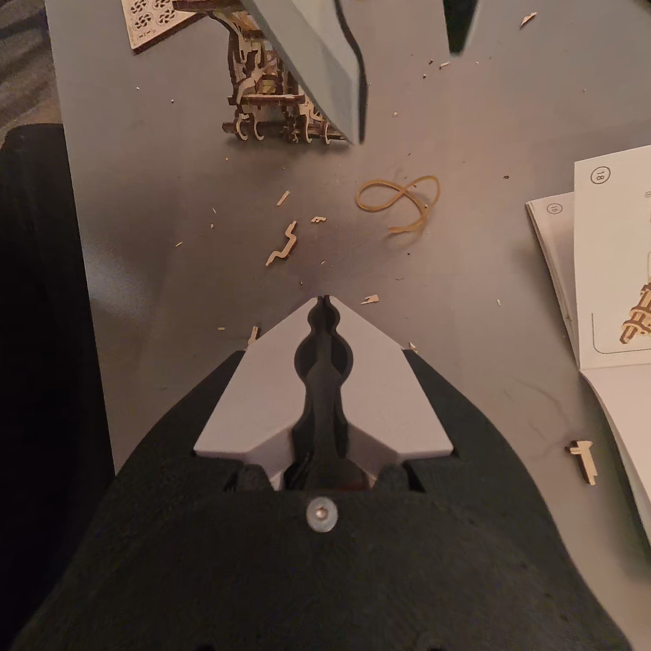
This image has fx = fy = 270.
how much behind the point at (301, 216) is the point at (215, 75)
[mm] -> 45 millimeters
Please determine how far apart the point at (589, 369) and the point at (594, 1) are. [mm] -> 219 millimeters
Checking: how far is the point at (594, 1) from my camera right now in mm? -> 162 millimeters
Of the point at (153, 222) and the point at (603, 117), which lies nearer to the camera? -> the point at (603, 117)
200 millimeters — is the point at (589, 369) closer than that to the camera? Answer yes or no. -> yes
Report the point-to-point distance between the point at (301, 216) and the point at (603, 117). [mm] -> 171 millimeters
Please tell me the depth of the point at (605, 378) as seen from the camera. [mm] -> 118 millimeters
